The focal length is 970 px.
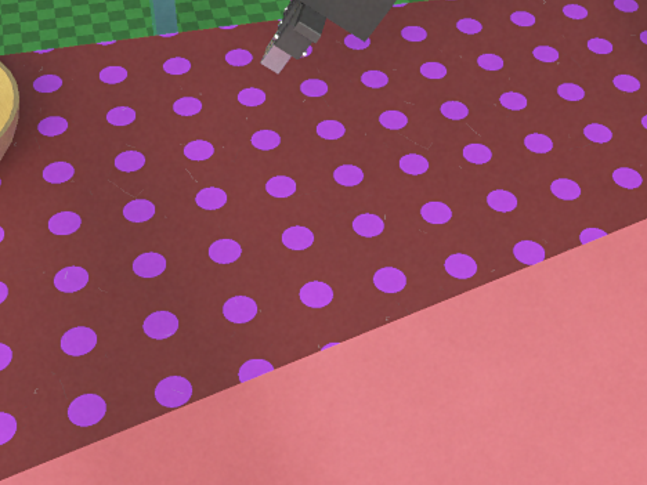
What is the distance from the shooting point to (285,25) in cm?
50.6

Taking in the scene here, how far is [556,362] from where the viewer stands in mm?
538

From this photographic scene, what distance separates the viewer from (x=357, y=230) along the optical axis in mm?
600

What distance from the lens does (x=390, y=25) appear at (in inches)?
29.07

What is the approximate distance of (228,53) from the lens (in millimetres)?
711

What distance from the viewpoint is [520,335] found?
1.805 ft

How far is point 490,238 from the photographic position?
59.8 cm

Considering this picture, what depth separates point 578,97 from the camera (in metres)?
0.689

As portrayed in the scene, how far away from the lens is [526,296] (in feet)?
1.865
